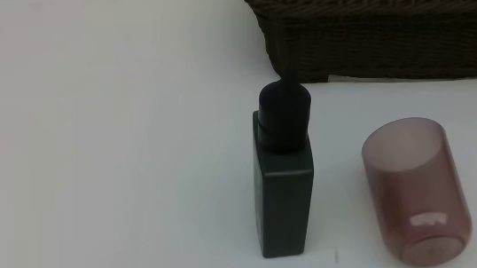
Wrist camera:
the purple cup @ (418, 193) breadth (mm):
65
the dark green pump bottle @ (285, 178) vs the dark brown basket @ (390, 37) closest:
dark green pump bottle
the purple cup @ (418, 193) camera distance (mm):
387
the purple cup @ (418, 193) measured length (mm):
113
